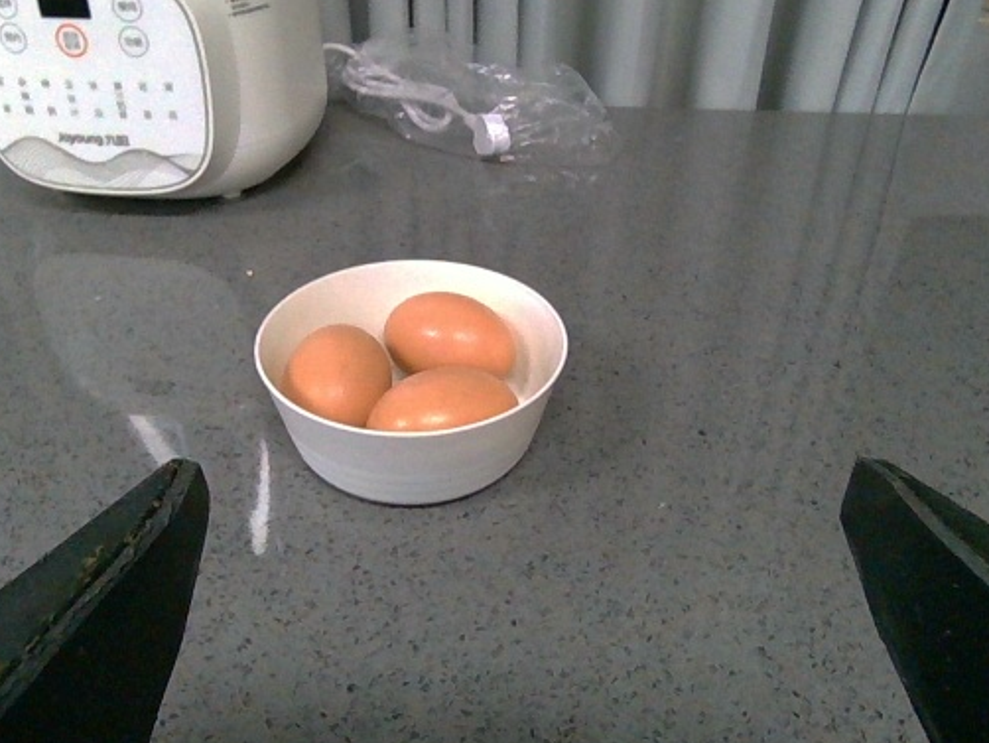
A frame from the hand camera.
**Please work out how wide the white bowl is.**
For the white bowl, the width is 10.9cm.

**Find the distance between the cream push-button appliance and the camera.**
The camera is separated from the cream push-button appliance by 42.6cm.

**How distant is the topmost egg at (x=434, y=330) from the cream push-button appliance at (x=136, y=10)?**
Taking depth into account, the cream push-button appliance at (x=136, y=10) and the topmost egg at (x=434, y=330) are 25.8cm apart.

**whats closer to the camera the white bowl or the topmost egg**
Of the white bowl and the topmost egg, the one in front from the camera's view is the white bowl.

